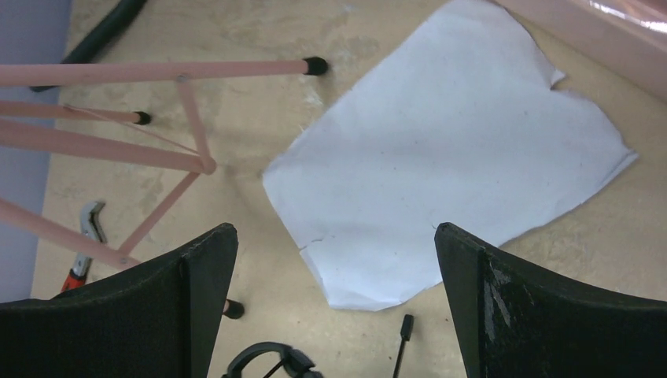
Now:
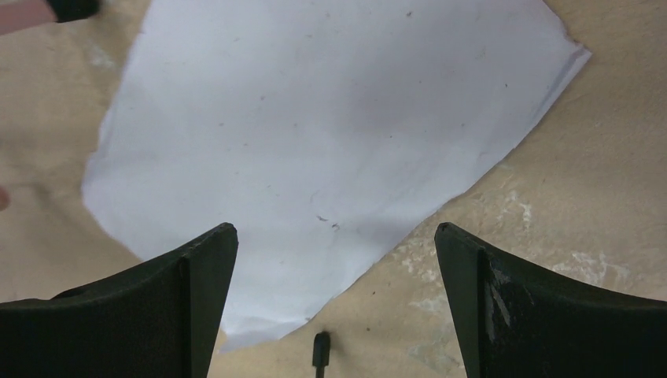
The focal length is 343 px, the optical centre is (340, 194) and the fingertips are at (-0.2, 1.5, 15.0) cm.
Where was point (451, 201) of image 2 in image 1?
[531, 231]
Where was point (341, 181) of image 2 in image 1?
[454, 204]
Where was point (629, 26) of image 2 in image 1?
[664, 145]
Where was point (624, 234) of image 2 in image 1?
[654, 278]
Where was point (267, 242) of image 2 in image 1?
[387, 238]
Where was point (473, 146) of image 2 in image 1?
[552, 197]
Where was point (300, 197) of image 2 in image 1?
[422, 210]
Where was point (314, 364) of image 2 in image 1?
[401, 336]
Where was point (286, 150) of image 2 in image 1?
[421, 177]
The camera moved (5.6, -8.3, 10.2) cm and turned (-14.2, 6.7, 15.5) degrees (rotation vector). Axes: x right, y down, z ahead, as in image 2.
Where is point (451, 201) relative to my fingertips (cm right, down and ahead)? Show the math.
Same point in image 1: (531, 231)
Lens distortion: small
Corrected for the turn = (531, 231) rotated by (14.2, -6.7, -15.5) degrees = (477, 101)
Disparity in y = 101 - 201 = -100 px
Pixels from centre = 101 - 194 = -93 px
Depth = (focal length * move down - pixels from centre * move ahead) / disparity = (343 * (-8.3) - (-93) * 10.2) / (-100) = (-2846.9 - (-948.6)) / (-100) = -1898.3 / (-100) = 19.0 cm
Right of the camera = (x - centre x) * depth / focal length = (451 - 340) * 19.0 / 343 = 6.1 cm
Down from the camera = (y - centre y) * depth / focal length = (201 - 194) * 19.0 / 343 = 0.4 cm
Offset = (right, down, depth) - fingertips = (6.1, 0.4, 19.0) - (-0.2, 1.5, 15.0) = (6.3, -1.1, 4.0) cm
Between the fingers? no
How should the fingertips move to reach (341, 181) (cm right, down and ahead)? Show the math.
Same point in image 1: (454, 204)
Lens distortion: small
Corrected for the turn = (454, 204) rotated by (14.2, -6.7, -15.5) degrees = (401, 94)
Disparity in y = 94 - 181 = -87 px
Pixels from centre = 94 - 194 = -100 px
Depth = (focal length * move down - pixels from centre * move ahead) / disparity = (343 * (-8.3) - (-100) * 10.2) / (-87) = (-2846.9 - (-1020)) / (-87) = -1826.9 / (-87) = 21.0 cm
Right of the camera = (x - centre x) * depth / focal length = (341 - 340) * 21.0 / 343 = 0.1 cm
Down from the camera = (y - centre y) * depth / focal length = (181 - 194) * 21.0 / 343 = -0.8 cm
Offset = (right, down, depth) - fingertips = (0.1, -0.8, 21.0) - (-0.2, 1.5, 15.0) = (0.3, -2.3, 6.0) cm
Between the fingers? no
